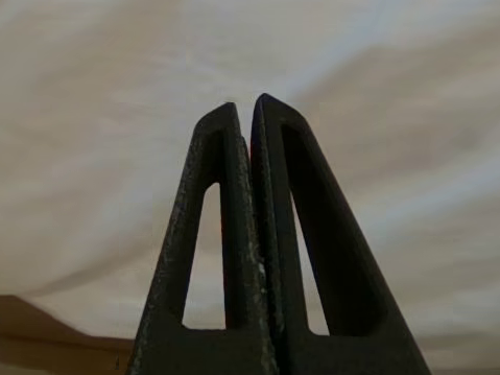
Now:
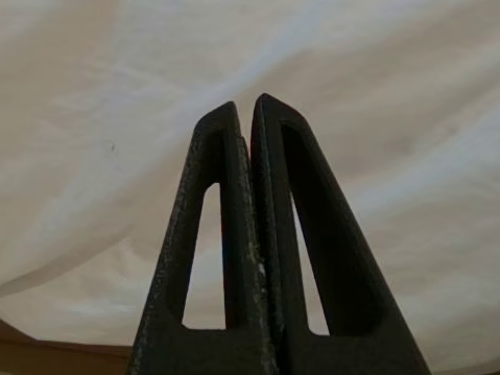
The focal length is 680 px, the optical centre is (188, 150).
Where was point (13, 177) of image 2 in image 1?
[72, 172]
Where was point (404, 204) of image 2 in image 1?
[474, 198]
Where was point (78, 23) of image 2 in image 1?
[142, 19]
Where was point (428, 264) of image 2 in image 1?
[498, 259]
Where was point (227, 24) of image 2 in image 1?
[293, 20]
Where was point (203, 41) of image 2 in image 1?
[269, 37]
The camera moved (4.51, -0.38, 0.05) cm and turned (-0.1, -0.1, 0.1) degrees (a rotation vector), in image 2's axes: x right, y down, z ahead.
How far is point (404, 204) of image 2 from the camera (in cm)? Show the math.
Same point in image 1: (474, 198)
Lens distortion: small
Corrected for the turn = (474, 198) rotated by (0.1, 0.1, -0.1) degrees = (475, 196)
Parallax in x = 475 - 404 = 71 px
Pixels from centre = 475 - 188 = 287 px
Depth = (focal length * move right - pixels from centre * move ahead) / parallax = (680 * 4.51 - 287 * 0.05) / 71 = (3066.8 - 14.35) / 71 = 3052.45 / 71 = 43.0 cm
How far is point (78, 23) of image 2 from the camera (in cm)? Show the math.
Same point in image 1: (142, 19)
Lens distortion: small
Corrected for the turn = (142, 19) rotated by (0.1, 0.1, -0.1) degrees = (143, 18)
Parallax in x = 143 - 78 = 65 px
Pixels from centre = 143 - 188 = -45 px
Depth = (focal length * move right - pixels from centre * move ahead) / parallax = (680 * 4.51 - (-45) * 0.05) / 65 = (3066.8 - (-2.25)) / 65 = 3069.05 / 65 = 47.2 cm
